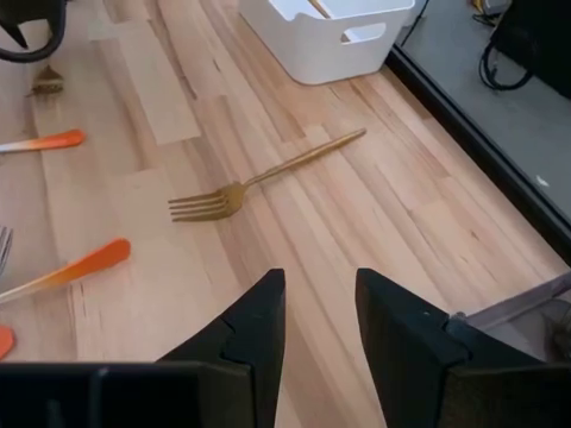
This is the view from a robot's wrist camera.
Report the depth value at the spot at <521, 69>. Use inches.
About 79.4in.
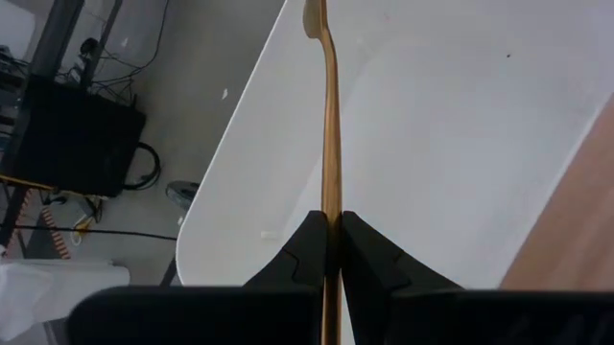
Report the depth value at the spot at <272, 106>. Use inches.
About 6.7in.
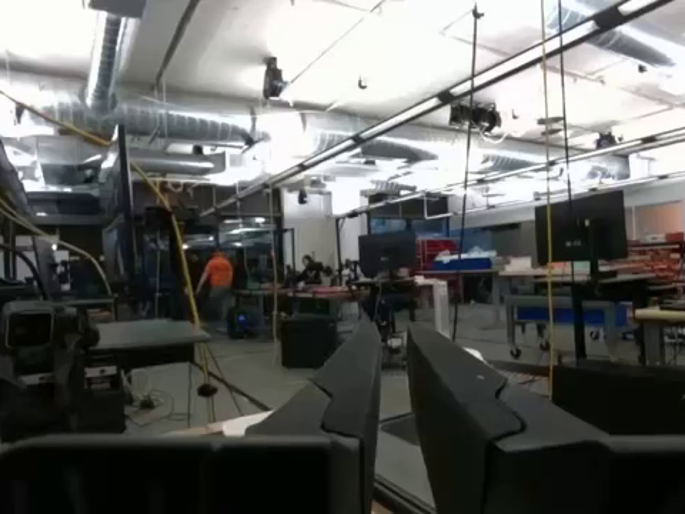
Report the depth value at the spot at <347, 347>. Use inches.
About 3.5in.
